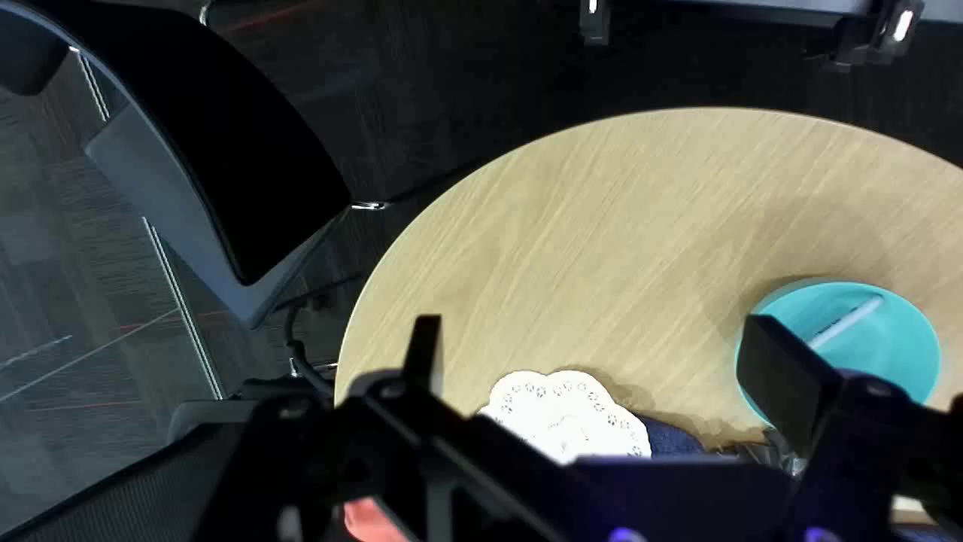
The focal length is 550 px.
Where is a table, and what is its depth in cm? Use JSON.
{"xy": [602, 219], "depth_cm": 58.7}
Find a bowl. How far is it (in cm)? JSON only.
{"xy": [906, 357], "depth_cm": 52.5}
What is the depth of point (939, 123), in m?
1.114
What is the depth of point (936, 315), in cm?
53.8
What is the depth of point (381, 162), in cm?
142.9
